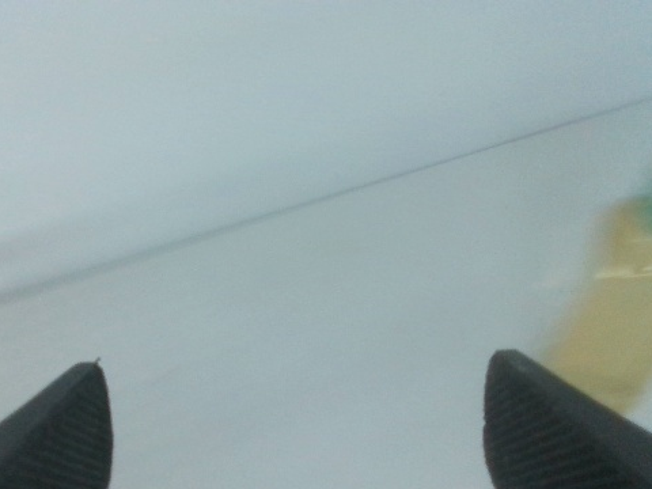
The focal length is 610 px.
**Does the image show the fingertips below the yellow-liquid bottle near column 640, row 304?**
Yes.

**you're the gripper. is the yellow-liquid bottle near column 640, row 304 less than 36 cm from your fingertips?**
Yes.

